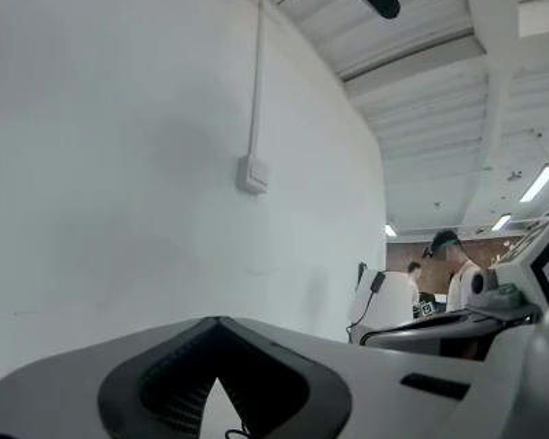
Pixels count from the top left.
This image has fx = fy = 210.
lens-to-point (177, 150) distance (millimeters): 408
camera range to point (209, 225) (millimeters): 466
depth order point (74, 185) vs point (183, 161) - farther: point (183, 161)
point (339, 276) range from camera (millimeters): 1062
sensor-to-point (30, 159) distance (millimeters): 177
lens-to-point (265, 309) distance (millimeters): 610
